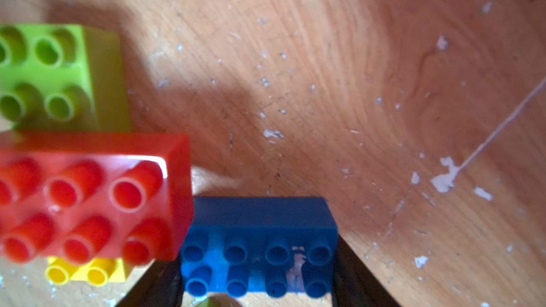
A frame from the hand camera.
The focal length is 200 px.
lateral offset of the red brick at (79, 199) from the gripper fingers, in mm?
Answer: 46mm to the left.
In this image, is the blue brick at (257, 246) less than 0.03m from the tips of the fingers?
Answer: yes
